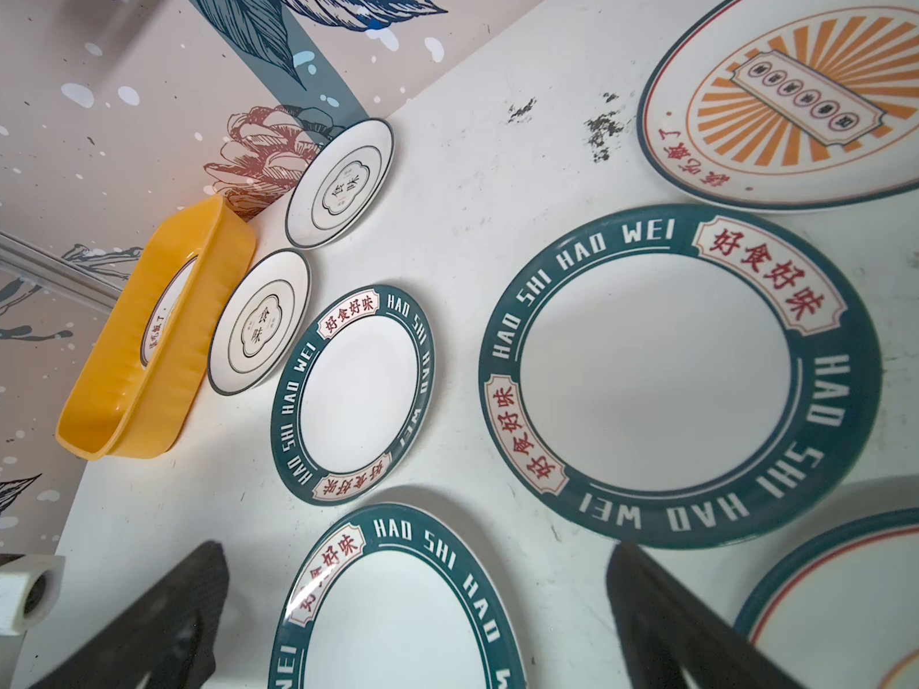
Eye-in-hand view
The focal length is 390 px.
**The round white green-rimmed plate at pixel x=394, y=615 — how much sideways and how much up or down to line up? Answer in a sentence.**
Lining the jaws up with the round white green-rimmed plate at pixel x=394, y=615 requires a translation of 0.5in to the left and 6.5in down.

**How long is a straight line from the fingertips to the lettered green-rimmed plate at pixel x=352, y=398? Answer in a sentence.**
The separation between the fingertips and the lettered green-rimmed plate at pixel x=352, y=398 measures 9.9in.

**What forward advance puts the fingertips level with the round white green-rimmed plate at pixel x=394, y=615? Answer in a sentence.**
The forward distance from the fingertips along the approach axis to the round white green-rimmed plate at pixel x=394, y=615 is 3.2in.

